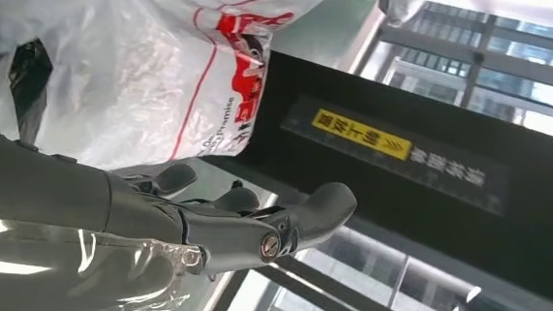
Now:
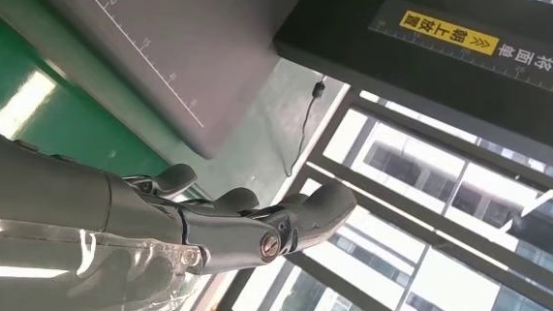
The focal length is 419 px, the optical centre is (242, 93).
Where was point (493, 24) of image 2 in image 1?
[406, 127]
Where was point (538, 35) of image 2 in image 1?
[450, 140]
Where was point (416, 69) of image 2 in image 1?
[330, 173]
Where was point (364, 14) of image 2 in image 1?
[278, 112]
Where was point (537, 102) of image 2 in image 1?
[452, 212]
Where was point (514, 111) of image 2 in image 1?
[430, 223]
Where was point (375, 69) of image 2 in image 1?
[284, 173]
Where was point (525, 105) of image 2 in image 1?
[440, 215]
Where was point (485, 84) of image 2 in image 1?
[400, 192]
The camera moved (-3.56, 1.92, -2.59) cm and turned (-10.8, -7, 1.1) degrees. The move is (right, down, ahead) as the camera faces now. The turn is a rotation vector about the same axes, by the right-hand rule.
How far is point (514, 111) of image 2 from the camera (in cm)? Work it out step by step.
In image 1: (430, 223)
Lens distortion: small
Without the rotation = (430, 223) rotated by (10.8, 7, -1.1) degrees = (488, 142)
Parallax in y = 142 − 111 = 31 px
Pixels from centre = 142 − 93 = 49 px
Depth = (focal length × move down − pixels from centre × move ahead) / parallax = (419 × 1.92 − 49 × (-2.59)) / 31 = (804.48 − (-126.91)) / 31 = 931.39 / 31 = 30.0 cm
